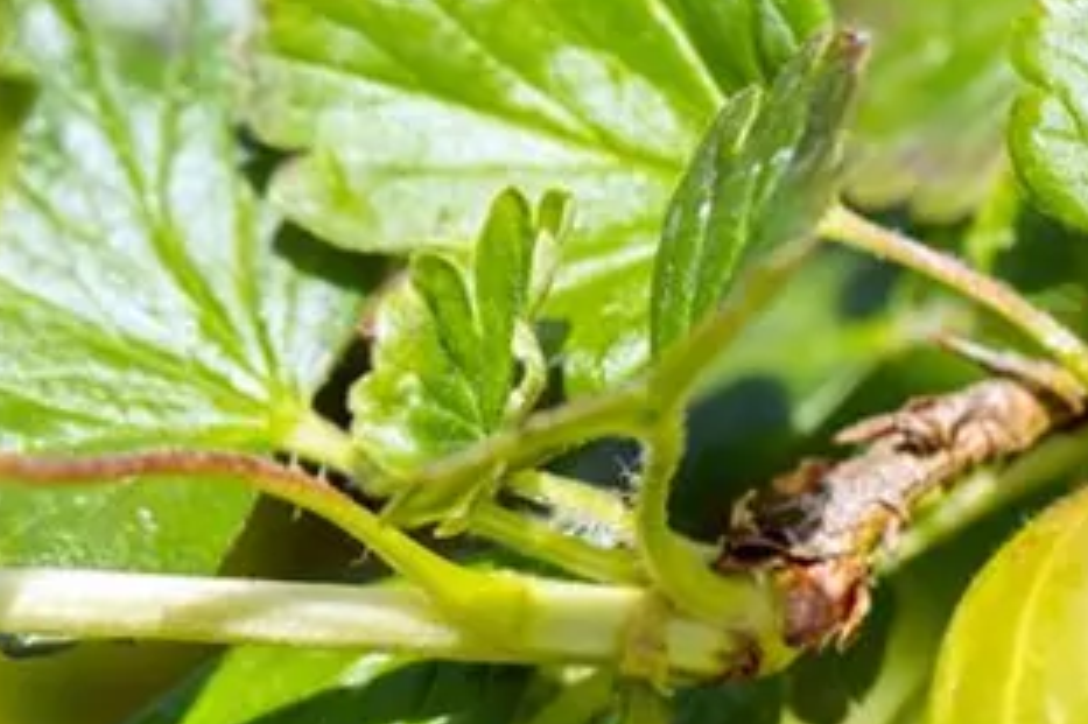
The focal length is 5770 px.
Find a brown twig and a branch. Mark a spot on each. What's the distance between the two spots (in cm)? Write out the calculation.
Brown twig: pixel (879, 494), depth ≈ 19.0 cm
Branch: pixel (183, 617), depth ≈ 18.5 cm
Gap in the image plane ≈ 2.3 cm
Depth gap = 19.0 − 18.5 = 0.5 cm
Total distance = √(gap in the image plane² + depth gap²) = √(2.3² + 0.5²) = 2.4 cm
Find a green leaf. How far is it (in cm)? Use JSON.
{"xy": [110, 281], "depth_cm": 21.3}
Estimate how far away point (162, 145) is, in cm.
21.9
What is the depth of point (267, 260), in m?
0.214
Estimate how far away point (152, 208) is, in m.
0.216
